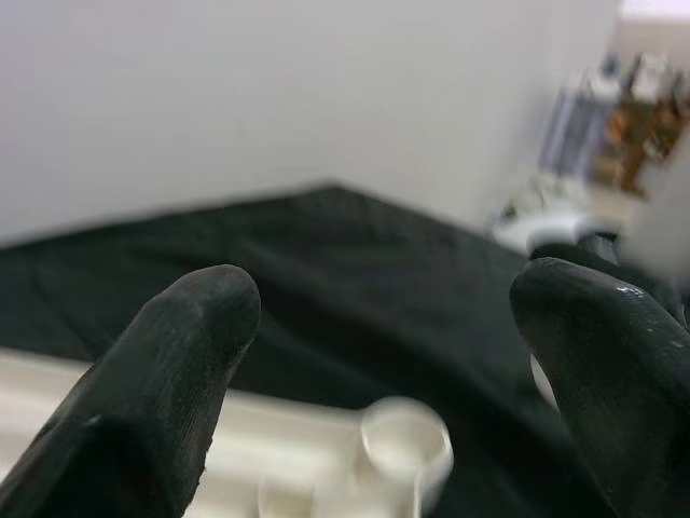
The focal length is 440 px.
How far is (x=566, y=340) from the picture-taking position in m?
0.082

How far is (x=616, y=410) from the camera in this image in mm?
69

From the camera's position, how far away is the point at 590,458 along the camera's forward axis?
7.5 cm

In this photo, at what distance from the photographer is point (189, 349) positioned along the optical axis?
0.066m

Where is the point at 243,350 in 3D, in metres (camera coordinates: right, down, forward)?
(-0.023, 0.020, 0.092)

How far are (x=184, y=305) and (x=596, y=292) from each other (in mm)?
71

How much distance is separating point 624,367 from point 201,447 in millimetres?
69

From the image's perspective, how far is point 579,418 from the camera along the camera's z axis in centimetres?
7.7

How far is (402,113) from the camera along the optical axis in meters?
0.842

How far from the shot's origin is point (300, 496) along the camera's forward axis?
0.817 feet

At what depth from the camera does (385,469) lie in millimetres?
261

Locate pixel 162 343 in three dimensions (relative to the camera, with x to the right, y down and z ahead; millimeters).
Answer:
(-28, 13, 64)

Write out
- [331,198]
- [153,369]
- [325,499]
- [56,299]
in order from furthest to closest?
[331,198], [56,299], [325,499], [153,369]

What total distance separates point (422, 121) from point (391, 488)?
0.757m

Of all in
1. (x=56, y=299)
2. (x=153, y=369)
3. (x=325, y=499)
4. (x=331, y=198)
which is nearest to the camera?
(x=153, y=369)

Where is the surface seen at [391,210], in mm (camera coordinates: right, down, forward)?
(69, -81, 774)

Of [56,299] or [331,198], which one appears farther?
[331,198]

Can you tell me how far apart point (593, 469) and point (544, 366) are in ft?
0.067

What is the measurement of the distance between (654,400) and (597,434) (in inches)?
0.59

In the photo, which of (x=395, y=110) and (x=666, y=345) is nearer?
(x=666, y=345)

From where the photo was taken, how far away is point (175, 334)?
66 mm

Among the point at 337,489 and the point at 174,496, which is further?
the point at 337,489

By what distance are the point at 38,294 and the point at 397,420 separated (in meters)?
0.362
